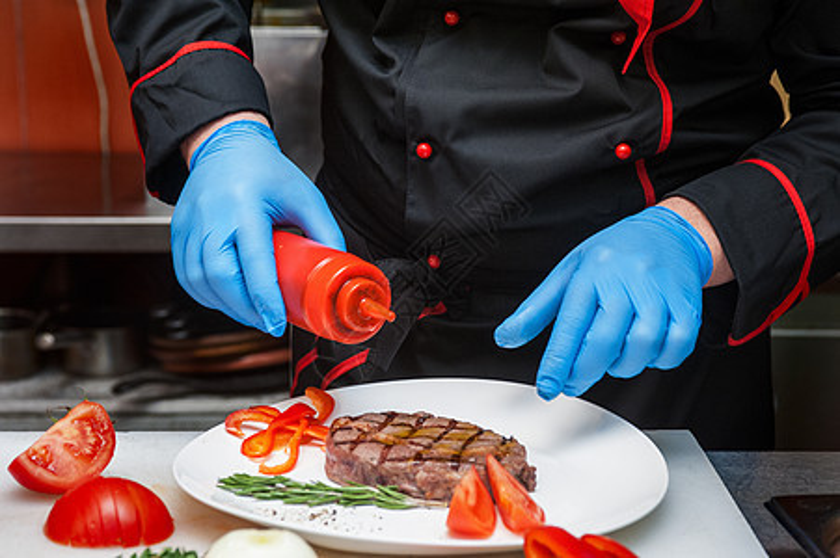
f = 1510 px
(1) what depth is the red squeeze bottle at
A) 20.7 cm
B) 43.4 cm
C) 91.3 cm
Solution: C
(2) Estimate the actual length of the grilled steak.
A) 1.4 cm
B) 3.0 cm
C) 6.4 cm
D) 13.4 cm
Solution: D
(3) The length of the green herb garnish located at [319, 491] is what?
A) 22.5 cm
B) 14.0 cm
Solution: B
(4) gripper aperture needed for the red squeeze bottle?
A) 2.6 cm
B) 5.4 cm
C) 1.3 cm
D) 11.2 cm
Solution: B
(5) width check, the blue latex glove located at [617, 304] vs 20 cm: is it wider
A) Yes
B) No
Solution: B
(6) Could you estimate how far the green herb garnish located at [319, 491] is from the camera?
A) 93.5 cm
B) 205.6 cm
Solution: A
